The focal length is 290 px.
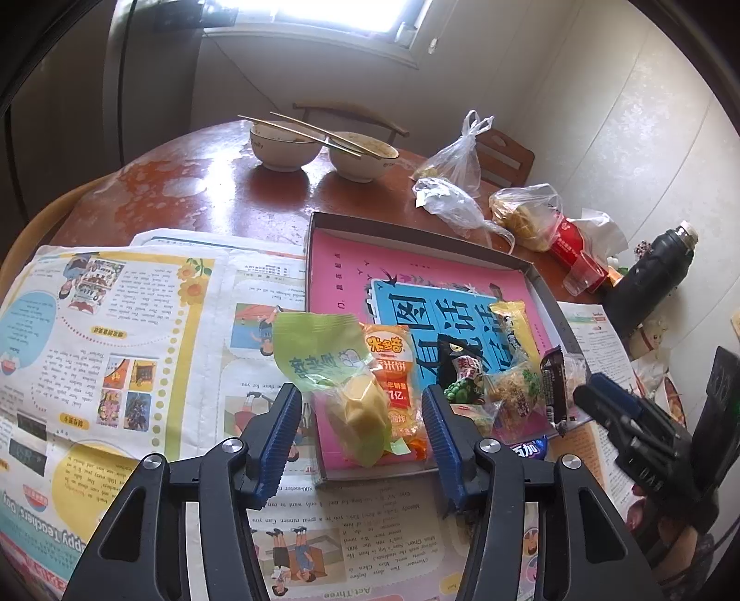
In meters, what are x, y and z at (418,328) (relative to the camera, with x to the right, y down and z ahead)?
(0.047, 0.010, 0.247)

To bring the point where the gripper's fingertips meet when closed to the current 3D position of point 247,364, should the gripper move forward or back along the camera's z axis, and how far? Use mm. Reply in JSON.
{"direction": "forward", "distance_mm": 57}

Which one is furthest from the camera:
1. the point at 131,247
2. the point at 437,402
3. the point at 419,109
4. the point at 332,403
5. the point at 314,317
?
the point at 419,109

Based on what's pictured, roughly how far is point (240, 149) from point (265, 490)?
19.79 inches

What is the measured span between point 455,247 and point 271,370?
0.244 meters

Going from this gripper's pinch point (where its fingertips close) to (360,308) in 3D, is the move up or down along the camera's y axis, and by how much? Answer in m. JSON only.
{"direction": "up", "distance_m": 0.041}

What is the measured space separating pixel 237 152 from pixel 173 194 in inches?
6.54

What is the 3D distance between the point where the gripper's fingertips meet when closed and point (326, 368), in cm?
3.4

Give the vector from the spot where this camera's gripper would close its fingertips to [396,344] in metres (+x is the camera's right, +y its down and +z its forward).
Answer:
(0.022, -0.015, 0.067)

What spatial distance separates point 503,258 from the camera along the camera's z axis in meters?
0.337

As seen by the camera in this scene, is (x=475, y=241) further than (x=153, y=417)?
Yes

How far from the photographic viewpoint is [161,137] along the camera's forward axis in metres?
0.648

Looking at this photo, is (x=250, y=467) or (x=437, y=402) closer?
(x=250, y=467)

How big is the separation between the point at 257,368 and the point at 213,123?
125.7 cm

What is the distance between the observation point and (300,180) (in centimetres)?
37.4

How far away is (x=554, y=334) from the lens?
30.3 cm

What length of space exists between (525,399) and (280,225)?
0.291 meters

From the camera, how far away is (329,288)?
0.239 m

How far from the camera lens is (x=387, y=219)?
0.373m

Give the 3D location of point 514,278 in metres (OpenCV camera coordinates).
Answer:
(0.200, -0.051, 0.343)

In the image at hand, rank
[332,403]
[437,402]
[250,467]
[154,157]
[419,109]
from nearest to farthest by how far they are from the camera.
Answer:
[250,467], [437,402], [332,403], [154,157], [419,109]

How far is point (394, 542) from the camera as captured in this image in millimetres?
141

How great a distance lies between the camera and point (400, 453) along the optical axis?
144 mm

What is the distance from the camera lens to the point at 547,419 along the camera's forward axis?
0.669ft

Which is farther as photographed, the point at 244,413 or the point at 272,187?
the point at 272,187

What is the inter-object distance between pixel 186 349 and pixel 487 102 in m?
1.526

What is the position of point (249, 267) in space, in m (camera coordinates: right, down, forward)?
(-0.103, -0.044, 0.241)
